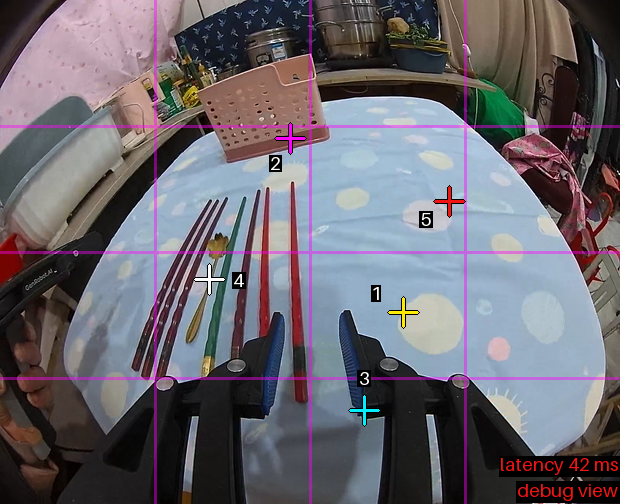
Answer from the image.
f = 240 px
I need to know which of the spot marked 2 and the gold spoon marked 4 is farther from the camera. spot marked 2
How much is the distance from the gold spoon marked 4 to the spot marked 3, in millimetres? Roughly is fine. 199
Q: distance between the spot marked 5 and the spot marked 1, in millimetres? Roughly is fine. 136
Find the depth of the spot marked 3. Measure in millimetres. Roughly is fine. 63
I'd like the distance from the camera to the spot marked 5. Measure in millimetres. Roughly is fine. 213
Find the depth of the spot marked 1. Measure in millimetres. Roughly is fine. 159
